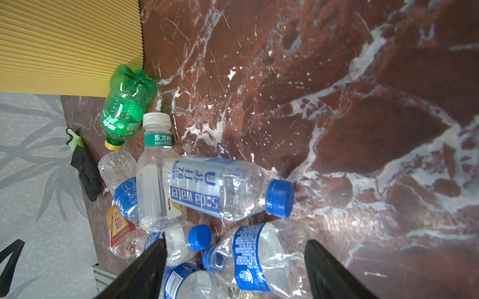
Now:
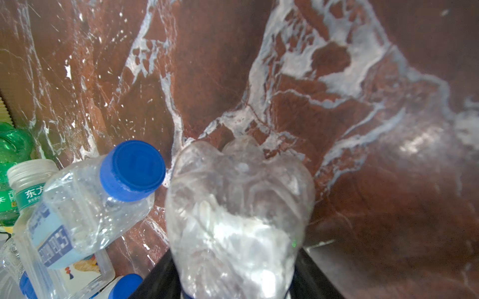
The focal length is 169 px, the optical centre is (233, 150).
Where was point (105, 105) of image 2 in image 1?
[253, 113]
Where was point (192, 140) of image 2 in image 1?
[316, 173]
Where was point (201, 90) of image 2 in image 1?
[344, 151]
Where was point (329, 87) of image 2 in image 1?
[437, 199]
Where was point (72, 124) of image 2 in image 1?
[208, 105]
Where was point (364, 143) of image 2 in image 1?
[441, 238]
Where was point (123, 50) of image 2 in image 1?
[294, 93]
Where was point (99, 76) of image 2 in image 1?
[259, 94]
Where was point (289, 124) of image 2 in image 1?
[397, 203]
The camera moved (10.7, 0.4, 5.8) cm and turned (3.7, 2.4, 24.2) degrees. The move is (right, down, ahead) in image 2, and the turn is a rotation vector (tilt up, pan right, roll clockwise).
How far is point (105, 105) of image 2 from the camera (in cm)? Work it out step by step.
Match in image 1: (253, 113)
Lens distortion: small
Without the rotation = (253, 113) rotated by (-3.7, -2.4, -24.2) degrees = (231, 121)
Parallax in x = 231 - 105 = 126 px
Pixels from centre = 231 - 233 = -2 px
Depth = (focal length * move right - pixels from centre * move ahead) / parallax = (169 * 10.7 - (-2) * 5.8) / 126 = (1808.3 - (-11.6)) / 126 = 1819.9 / 126 = 14.4 cm
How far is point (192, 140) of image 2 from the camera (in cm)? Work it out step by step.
Match in image 1: (316, 173)
Lens distortion: small
Without the rotation = (316, 173) rotated by (-3.7, -2.4, -24.2) degrees = (312, 149)
Parallax in x = 312 - 192 = 120 px
Pixels from centre = 312 - 233 = 79 px
Depth = (focal length * move right - pixels from centre * move ahead) / parallax = (169 * 10.7 - 79 * 5.8) / 120 = (1808.3 - 458.2) / 120 = 1350.1 / 120 = 11.3 cm
